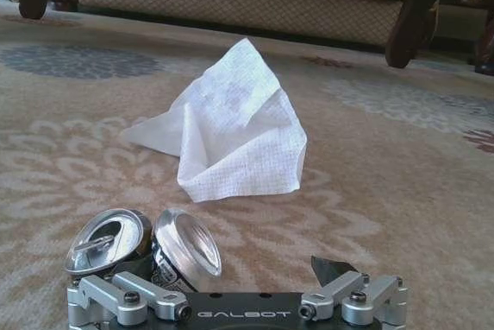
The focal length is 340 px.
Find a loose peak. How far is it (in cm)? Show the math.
Pixel: (233, 127)
Opposite edges: (179, 184), (288, 99)
Span in pixels = sqrt((288 - 179)**2 + (184 - 99)**2) = 138 px
True span ~ 12.9 cm
Depth = focal length * true span / span in pixels = 340 * 12.9 / 138 = 31.8 cm
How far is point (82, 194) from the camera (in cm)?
30.8
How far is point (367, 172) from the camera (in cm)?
42.6
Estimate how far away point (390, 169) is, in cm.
44.3
